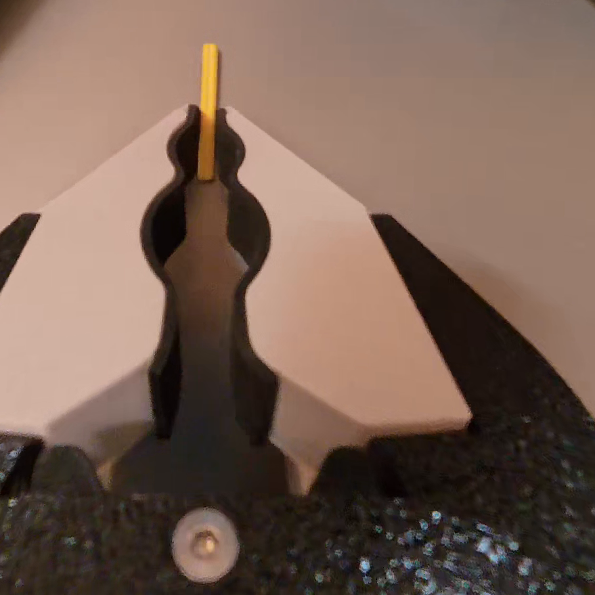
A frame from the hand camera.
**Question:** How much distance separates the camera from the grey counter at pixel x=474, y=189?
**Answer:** Approx. 156 mm.

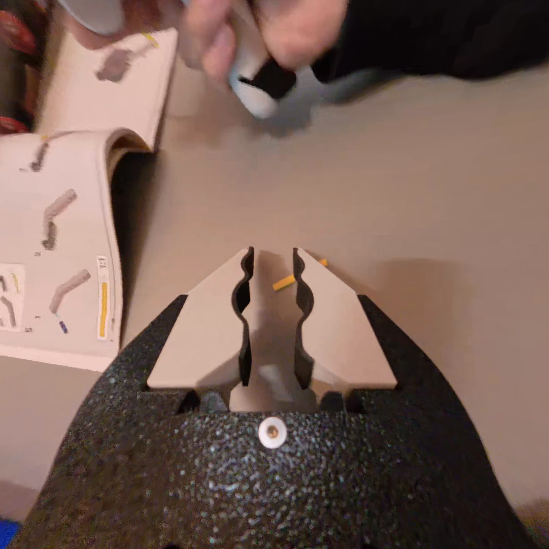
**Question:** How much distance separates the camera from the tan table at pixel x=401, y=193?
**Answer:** Approx. 156 mm.

